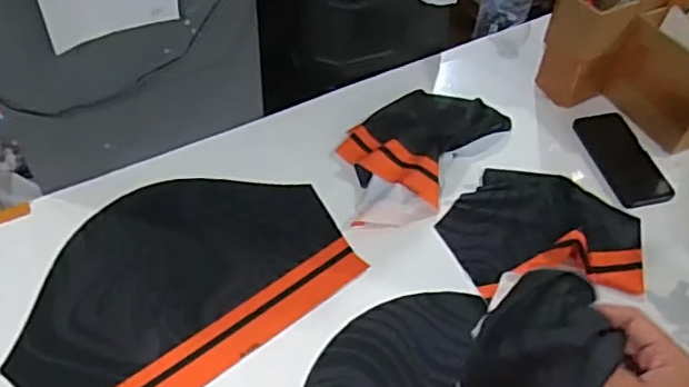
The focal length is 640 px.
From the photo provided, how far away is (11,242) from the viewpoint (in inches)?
30.15

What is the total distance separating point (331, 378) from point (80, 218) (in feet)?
1.261

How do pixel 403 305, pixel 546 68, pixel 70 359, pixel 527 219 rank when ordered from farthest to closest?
pixel 546 68
pixel 527 219
pixel 403 305
pixel 70 359

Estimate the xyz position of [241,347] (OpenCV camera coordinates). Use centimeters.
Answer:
(-11.7, 17.5, 72.2)

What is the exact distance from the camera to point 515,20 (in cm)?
114.2

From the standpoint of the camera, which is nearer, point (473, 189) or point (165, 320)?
point (165, 320)

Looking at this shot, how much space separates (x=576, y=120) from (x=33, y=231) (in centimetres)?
76.9

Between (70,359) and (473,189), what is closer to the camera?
(70,359)

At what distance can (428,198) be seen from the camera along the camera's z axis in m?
0.847

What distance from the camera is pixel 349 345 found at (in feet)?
2.379

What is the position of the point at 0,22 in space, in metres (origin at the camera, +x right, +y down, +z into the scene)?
(-0.349, -0.173, 0.645)

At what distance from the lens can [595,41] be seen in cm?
91.7

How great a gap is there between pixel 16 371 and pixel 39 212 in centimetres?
21.4

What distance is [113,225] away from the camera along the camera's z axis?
820 mm

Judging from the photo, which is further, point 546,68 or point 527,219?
point 546,68

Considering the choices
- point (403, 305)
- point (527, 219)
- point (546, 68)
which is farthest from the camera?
point (546, 68)

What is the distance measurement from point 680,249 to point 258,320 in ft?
1.742

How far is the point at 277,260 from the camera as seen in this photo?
811 mm

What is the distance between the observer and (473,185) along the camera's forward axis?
2.864ft

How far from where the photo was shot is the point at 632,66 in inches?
37.58

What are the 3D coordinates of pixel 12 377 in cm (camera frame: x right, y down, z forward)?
(-35.2, 19.5, 67.6)

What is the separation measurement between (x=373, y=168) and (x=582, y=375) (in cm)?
46.6

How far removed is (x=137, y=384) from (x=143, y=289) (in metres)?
0.117
